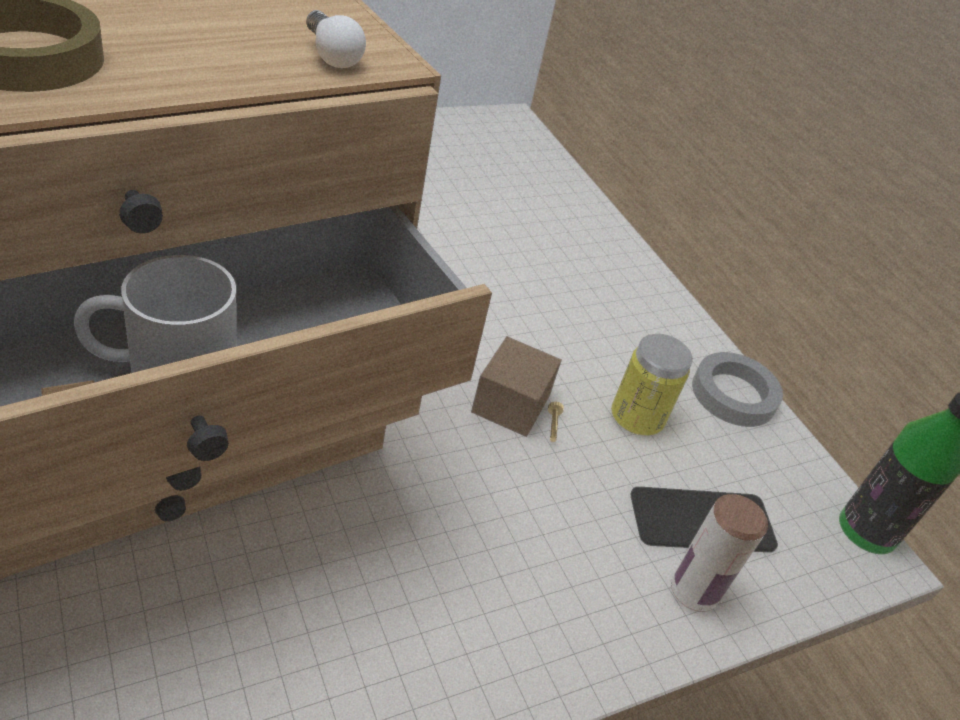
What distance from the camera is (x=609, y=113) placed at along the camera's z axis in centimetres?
312.3

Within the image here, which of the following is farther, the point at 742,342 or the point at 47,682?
the point at 742,342

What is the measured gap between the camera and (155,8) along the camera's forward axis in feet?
2.263

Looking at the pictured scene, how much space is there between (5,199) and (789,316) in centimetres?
219.0

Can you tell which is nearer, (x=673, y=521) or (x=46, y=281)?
(x=46, y=281)

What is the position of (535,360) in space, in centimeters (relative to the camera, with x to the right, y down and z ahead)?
(6.6, 0.1, 104.2)

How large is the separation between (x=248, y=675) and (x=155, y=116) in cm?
49.5

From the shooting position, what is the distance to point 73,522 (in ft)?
2.331

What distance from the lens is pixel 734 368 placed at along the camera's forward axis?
117.8 cm

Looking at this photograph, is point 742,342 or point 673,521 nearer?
point 673,521

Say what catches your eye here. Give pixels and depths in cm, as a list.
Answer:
- box (515,386): 100.4 cm
- bulb (337,38): 64.4 cm

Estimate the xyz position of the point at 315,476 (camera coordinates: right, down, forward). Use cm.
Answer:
(-17.6, 12.5, 94.1)

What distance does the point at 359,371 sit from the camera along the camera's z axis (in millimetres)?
673

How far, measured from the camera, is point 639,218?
104.31 inches

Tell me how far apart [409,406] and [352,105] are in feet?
1.018

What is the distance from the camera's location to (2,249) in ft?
1.904

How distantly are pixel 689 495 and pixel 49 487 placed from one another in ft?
2.224

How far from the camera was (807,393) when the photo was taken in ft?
7.200
